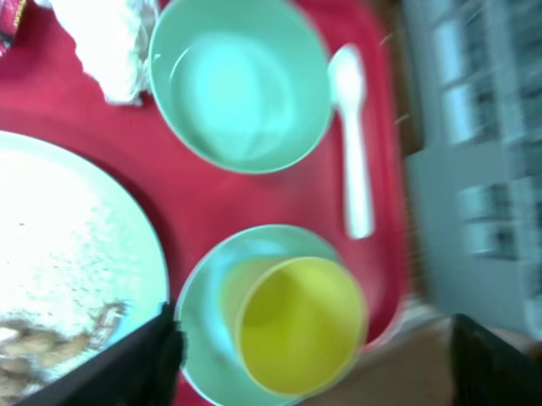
Question: Hand placement for shoving the white tissue located at 107,24 away from the gripper: right or left side of it, from the camera's view?
Answer: Right.

Question: Going to the white tissue located at 107,24 and then back again, does the gripper move rightward first, in the camera's view?
Answer: No.

